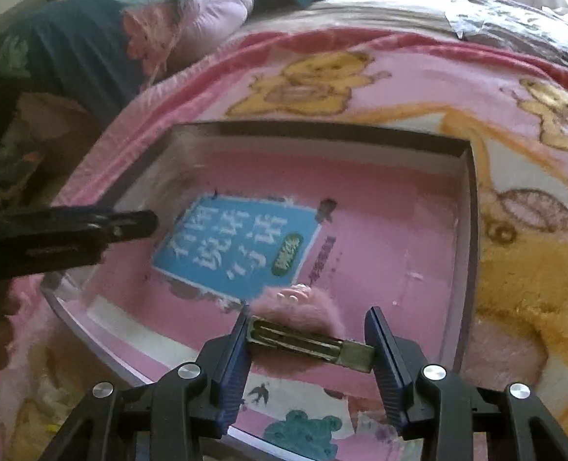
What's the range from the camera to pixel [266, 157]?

~10.7 inches

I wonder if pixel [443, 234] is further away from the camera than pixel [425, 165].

no

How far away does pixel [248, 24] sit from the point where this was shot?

~32.4 inches

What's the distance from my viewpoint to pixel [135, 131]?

~16.2 inches

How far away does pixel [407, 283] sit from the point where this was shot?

~6.5 inches

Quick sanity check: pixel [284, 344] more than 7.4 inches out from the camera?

no

